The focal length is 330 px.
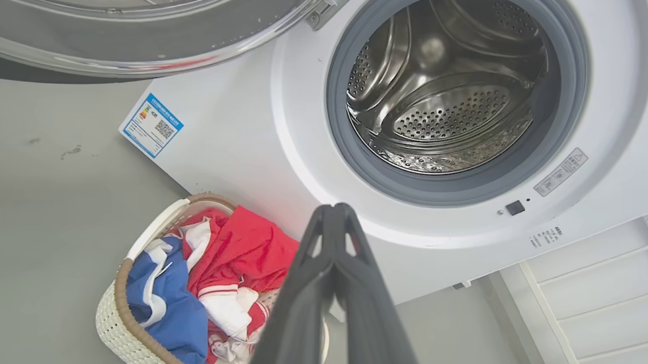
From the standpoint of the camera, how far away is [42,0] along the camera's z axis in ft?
0.801

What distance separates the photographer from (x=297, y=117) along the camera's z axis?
509 millimetres

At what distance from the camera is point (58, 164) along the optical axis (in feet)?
1.733

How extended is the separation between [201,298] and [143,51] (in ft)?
1.146

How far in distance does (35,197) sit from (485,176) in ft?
2.226

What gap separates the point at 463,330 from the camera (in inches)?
48.42

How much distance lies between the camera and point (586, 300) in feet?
4.699

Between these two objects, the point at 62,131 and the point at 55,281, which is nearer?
the point at 55,281

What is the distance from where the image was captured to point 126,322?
343mm

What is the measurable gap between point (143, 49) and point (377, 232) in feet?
1.433

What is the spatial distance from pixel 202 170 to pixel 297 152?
0.182 metres

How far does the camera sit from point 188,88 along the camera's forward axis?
510 millimetres

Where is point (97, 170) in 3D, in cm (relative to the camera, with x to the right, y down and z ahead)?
(-38.2, -2.0, 56.7)

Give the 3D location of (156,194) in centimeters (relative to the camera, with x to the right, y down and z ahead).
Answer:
(-30.8, 2.3, 61.5)

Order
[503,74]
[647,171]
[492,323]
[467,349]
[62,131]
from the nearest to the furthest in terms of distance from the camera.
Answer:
[647,171] → [62,131] → [503,74] → [467,349] → [492,323]

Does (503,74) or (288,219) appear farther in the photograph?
(503,74)

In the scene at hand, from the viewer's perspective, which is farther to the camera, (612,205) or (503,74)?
(503,74)

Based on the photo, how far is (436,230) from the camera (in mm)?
557

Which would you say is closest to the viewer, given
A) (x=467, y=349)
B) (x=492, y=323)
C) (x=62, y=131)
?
(x=62, y=131)

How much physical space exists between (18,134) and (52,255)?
7.98 inches

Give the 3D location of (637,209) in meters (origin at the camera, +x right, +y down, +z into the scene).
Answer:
(0.461, 0.040, 0.428)

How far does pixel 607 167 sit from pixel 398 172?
0.299m

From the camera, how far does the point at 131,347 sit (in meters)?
0.371
